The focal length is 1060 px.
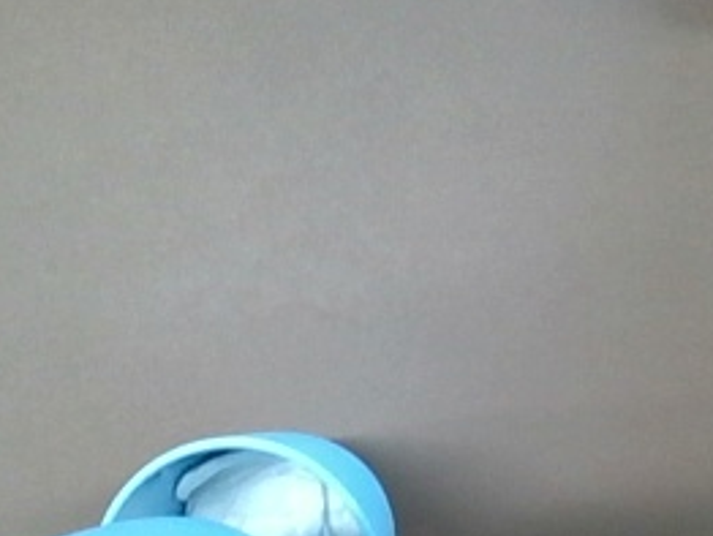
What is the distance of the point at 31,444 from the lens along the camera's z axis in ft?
1.26

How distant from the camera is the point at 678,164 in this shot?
0.36 meters

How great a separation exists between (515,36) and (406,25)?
0.122ft

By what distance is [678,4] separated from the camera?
0.36 metres

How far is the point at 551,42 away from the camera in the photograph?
0.37 m

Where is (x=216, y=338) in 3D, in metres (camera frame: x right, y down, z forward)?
(-0.049, 0.026, 0.376)

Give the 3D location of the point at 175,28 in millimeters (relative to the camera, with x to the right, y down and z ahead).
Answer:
(-63, -82, 385)

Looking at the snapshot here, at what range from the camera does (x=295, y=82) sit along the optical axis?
14.86 inches

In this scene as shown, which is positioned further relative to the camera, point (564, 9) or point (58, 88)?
point (58, 88)

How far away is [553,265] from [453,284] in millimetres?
35

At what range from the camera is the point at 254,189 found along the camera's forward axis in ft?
1.24

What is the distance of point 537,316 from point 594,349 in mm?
22

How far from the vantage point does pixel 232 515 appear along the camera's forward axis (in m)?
0.31

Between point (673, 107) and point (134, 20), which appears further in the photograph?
point (134, 20)

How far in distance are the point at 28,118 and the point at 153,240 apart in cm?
6.3

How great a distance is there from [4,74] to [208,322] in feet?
0.38

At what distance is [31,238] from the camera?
0.39 meters

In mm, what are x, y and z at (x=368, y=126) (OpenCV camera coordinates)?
(4, -47, 373)

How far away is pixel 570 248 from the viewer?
36.1cm

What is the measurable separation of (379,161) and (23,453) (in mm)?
167
